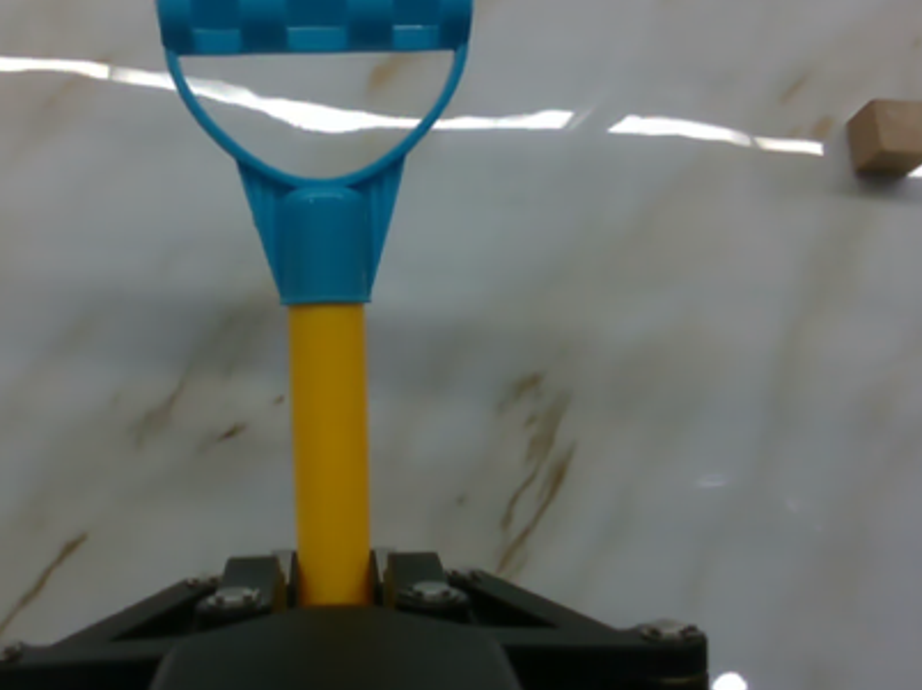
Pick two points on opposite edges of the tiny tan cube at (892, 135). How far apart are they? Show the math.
Physical size: about 2.5 cm
Endpoints: (892, 102), (892, 175)
Apparent size = 175 - 102 = 73 px
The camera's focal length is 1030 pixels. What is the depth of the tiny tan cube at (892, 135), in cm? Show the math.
Distance = focal length * physical size / apparent size = 1030 * 2.5 / 73 = 35.3 cm
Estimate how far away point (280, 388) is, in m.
0.33
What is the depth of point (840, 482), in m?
0.33
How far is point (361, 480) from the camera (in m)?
0.16
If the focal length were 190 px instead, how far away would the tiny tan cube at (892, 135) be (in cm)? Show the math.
Distance = focal length * physical size / apparent size = 190 * 2.5 / 73 = 6.5 cm
